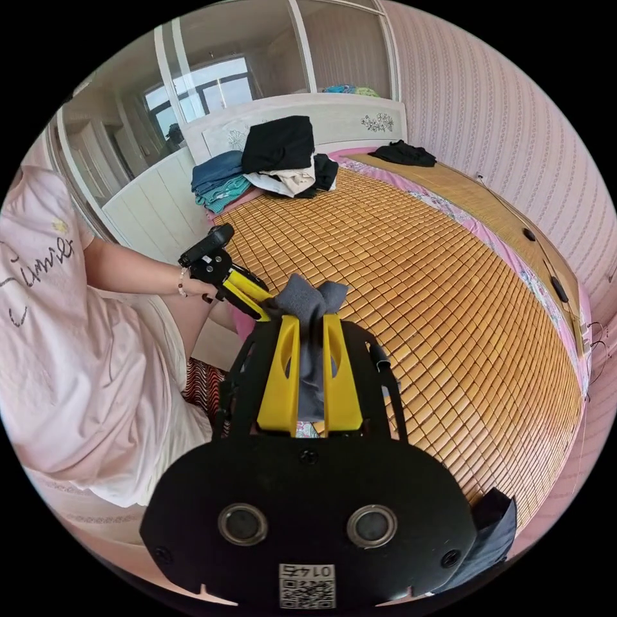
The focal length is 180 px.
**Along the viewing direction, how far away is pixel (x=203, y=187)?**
23.6 in.

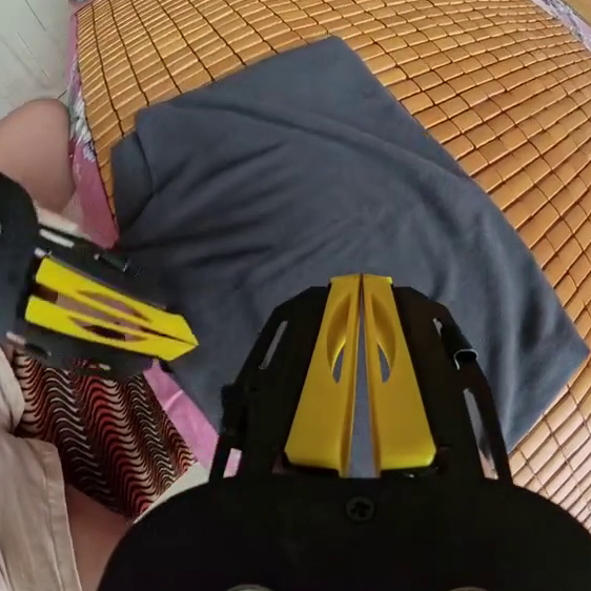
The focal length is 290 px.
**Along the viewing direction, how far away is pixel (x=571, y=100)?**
9.2 in.

